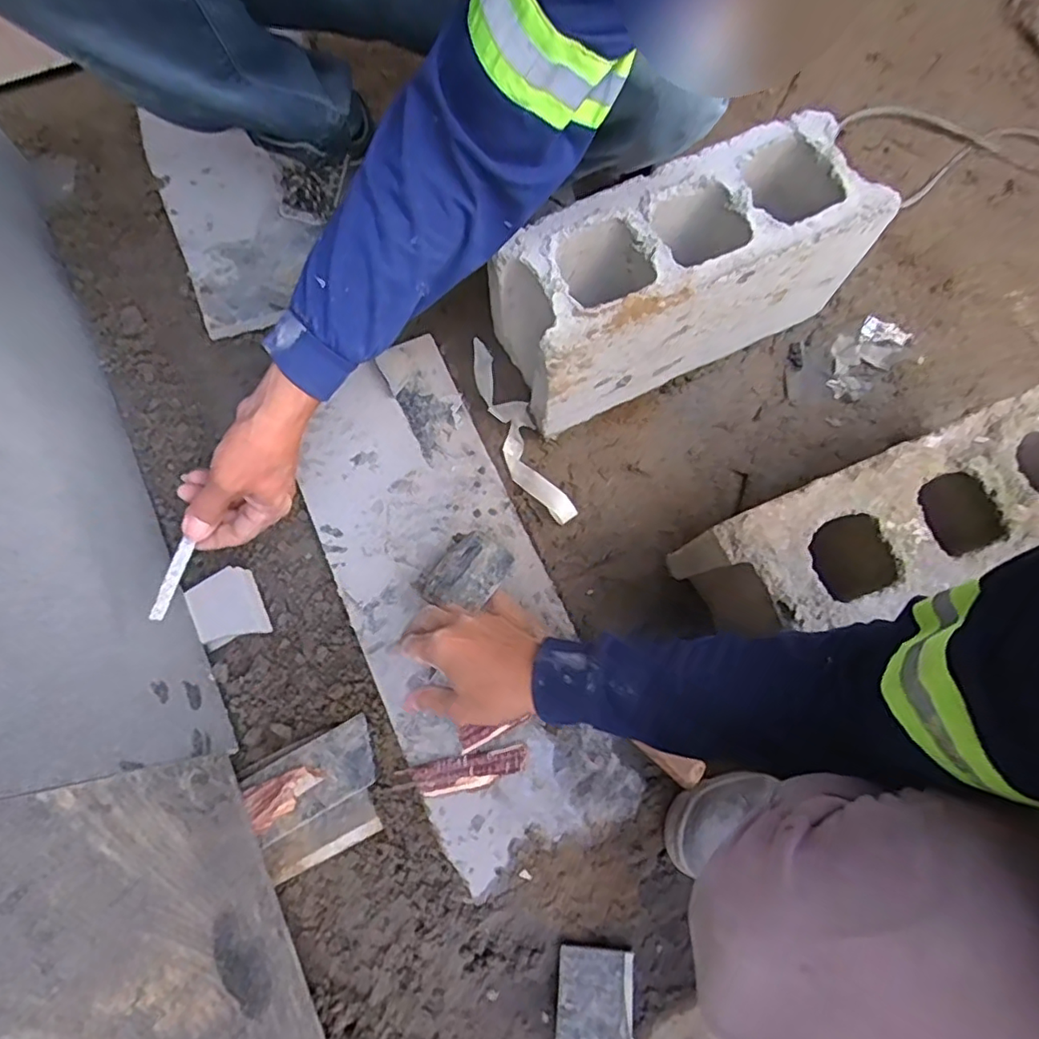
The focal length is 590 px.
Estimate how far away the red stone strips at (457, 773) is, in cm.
60.7
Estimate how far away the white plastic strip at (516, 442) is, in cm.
71.5
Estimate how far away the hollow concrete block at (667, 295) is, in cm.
67.1
